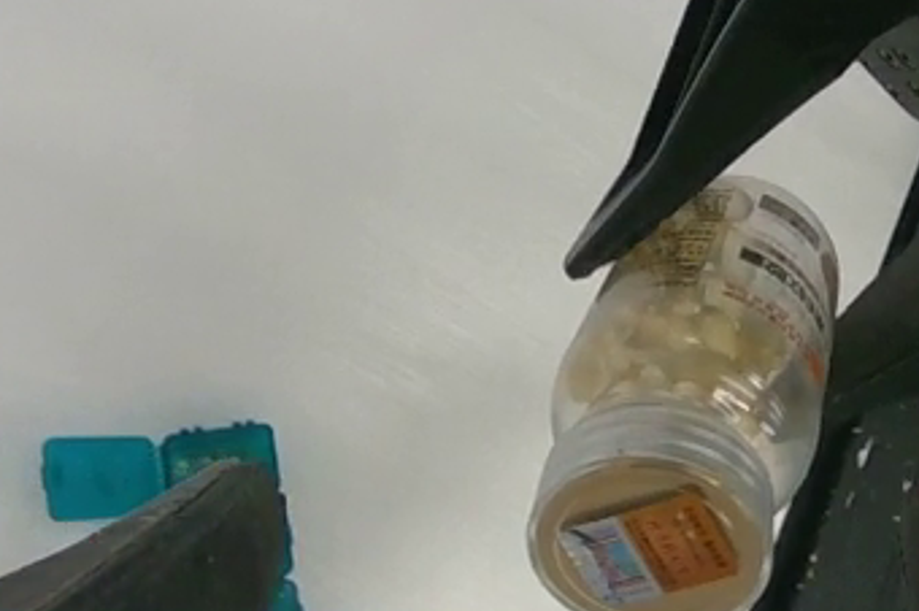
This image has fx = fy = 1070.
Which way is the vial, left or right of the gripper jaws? I'd say right.
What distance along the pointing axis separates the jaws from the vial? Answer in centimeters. That'd be 2.7 centimeters.
